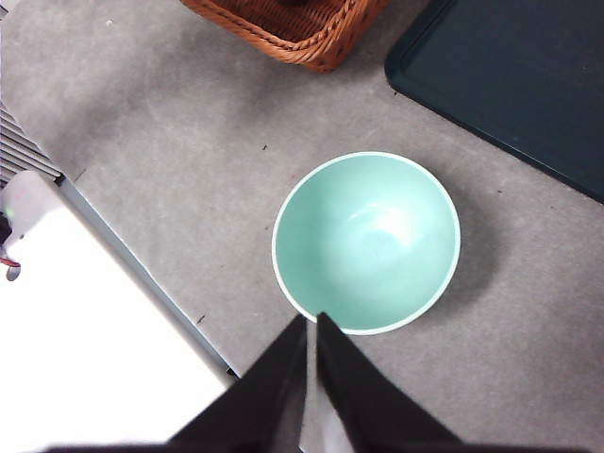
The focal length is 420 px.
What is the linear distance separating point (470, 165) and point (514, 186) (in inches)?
1.34

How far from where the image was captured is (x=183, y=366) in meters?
0.337

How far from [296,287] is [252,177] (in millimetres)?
122

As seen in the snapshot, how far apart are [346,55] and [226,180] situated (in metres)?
0.154

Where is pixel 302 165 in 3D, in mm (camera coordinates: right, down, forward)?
(-6, -51, 364)

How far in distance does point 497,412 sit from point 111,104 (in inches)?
18.12

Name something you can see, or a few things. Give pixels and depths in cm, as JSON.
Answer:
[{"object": "teal bowl", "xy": [366, 241], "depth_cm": 32.4}, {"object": "white block", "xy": [86, 320], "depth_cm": 38.2}]

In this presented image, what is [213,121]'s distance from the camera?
411 millimetres

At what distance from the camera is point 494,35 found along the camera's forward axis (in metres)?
0.339

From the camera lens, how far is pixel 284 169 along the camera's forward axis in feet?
1.207

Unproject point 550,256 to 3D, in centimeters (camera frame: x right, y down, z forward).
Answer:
(15.7, 2.0, 27.9)

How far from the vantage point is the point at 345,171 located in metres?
0.315

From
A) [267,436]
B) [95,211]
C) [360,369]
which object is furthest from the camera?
[95,211]

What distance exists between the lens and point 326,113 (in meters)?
0.372

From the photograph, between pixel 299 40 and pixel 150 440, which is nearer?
pixel 150 440

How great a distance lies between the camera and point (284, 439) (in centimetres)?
8.3

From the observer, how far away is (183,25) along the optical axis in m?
0.468

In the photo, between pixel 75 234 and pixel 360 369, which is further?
pixel 75 234
